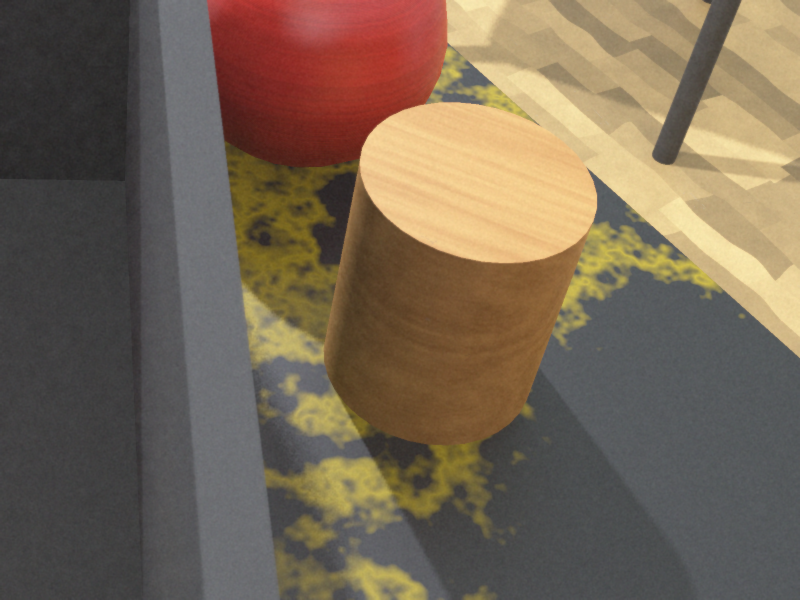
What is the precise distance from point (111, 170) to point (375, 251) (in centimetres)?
10.0

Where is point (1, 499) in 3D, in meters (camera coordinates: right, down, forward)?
(-0.082, 0.041, 0.272)

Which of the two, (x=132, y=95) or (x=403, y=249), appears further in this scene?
(x=132, y=95)

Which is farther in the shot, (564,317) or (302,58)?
(564,317)

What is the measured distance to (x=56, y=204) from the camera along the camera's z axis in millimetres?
335

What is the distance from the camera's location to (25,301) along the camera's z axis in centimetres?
31.0

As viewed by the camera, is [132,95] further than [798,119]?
No

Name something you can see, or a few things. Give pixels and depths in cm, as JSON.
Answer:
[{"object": "cylinder", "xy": [454, 269], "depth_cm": 26.5}]

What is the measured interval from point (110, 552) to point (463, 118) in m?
0.121

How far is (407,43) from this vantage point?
327 mm

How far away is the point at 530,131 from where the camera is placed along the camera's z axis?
0.295m

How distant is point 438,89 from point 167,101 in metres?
0.224

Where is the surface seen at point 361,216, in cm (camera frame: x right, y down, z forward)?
(-0.8, -1.8, 27.7)

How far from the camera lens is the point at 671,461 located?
314 millimetres

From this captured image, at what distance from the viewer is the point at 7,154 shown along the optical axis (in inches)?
13.08

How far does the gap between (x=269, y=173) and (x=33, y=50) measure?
76 mm

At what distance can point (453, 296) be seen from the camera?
0.887 feet

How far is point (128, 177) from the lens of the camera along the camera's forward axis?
321 mm
